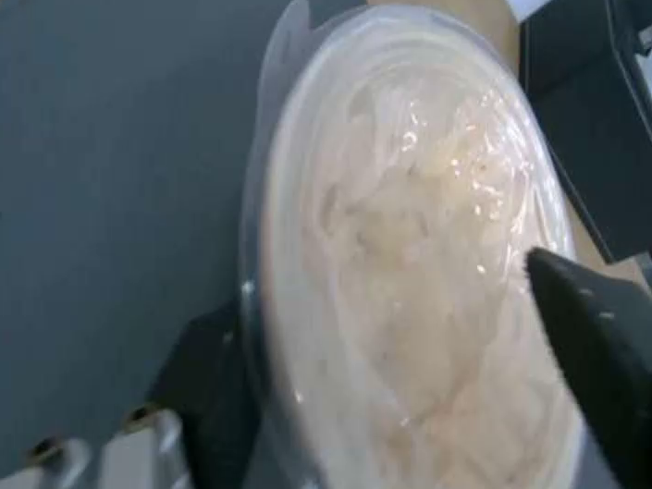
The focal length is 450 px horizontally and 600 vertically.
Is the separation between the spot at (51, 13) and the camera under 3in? nope
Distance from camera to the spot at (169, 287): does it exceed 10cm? yep
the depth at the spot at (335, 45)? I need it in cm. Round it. Estimated at 15cm.
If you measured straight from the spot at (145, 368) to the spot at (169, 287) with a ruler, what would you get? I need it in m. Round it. About 0.02m apart.
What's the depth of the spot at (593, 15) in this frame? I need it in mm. About 395mm from the camera.
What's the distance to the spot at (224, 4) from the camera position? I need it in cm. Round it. That's 21cm.
